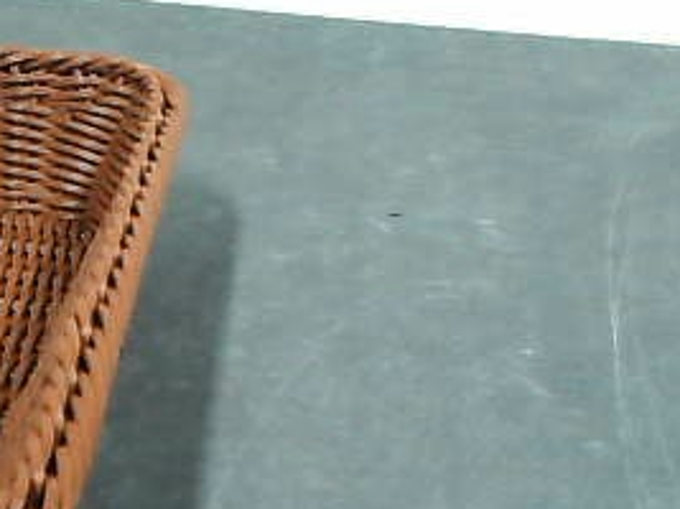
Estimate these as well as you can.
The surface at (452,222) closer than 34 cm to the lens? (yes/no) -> No.
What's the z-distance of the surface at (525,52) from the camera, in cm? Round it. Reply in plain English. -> From the viewpoint of this photo, the surface at (525,52) is 73 cm away.
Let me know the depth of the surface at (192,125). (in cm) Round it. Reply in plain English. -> The z-distance from the camera to the surface at (192,125) is 57 cm.
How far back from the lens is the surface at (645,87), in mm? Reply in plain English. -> Measured from the camera, the surface at (645,87) is 700 mm away.
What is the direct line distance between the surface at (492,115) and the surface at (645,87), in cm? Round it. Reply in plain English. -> The distance of the surface at (492,115) from the surface at (645,87) is about 12 cm.
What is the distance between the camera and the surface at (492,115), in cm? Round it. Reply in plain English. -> Relative to the camera, the surface at (492,115) sits at a depth of 63 cm.
